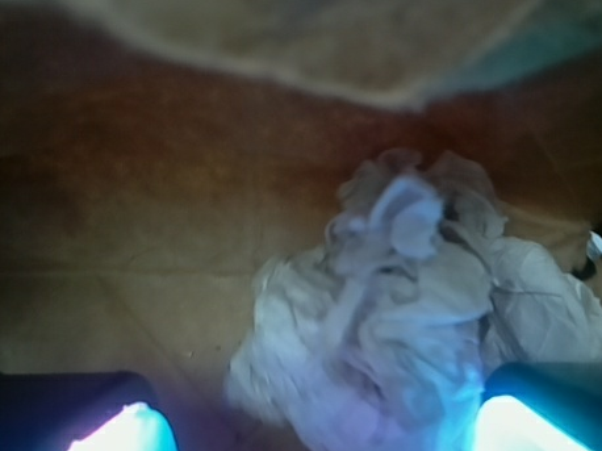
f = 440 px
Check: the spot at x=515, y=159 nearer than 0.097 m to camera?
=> yes
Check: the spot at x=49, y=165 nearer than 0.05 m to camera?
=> no
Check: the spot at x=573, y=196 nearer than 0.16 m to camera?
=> yes
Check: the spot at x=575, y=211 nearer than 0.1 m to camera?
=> yes
